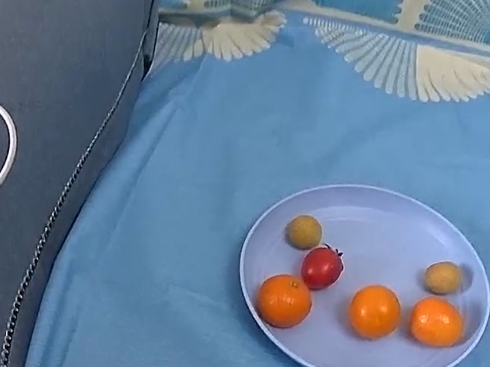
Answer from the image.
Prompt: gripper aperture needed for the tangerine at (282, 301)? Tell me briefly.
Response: Around 4.0 centimeters across.

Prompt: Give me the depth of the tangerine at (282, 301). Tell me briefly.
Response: Close to 39.2 centimeters.

